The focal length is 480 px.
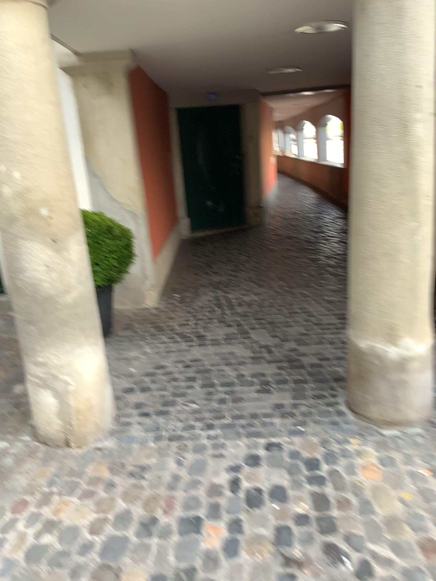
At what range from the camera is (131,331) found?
153 inches

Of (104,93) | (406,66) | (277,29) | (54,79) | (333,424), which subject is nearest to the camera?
(406,66)

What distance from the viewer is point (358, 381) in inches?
97.7

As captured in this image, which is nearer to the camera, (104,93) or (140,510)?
(140,510)

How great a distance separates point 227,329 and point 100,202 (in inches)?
61.9

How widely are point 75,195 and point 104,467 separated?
4.31 feet

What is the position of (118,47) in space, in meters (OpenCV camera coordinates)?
(-0.74, -1.78, 3.57)

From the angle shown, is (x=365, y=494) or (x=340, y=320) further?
(x=340, y=320)

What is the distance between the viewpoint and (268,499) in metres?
2.04

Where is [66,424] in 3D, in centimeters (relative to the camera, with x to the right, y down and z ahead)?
(-78, 69, 248)

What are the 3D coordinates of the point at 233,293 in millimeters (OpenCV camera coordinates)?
(145, 38, 4664)

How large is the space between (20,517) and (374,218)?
2.01m

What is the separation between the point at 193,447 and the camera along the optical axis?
2.42m

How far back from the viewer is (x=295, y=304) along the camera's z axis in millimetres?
4262

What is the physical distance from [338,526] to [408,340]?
3.08 feet

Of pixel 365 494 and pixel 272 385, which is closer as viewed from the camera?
pixel 365 494

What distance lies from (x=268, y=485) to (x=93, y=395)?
3.27ft

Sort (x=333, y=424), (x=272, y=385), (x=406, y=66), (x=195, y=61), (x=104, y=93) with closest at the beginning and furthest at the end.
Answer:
1. (x=406, y=66)
2. (x=333, y=424)
3. (x=272, y=385)
4. (x=104, y=93)
5. (x=195, y=61)

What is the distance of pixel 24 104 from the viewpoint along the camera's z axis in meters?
2.07

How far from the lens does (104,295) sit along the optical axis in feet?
12.0

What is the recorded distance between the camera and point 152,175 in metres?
4.70

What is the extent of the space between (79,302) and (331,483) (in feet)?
4.70

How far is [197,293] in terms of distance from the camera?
4.74 m
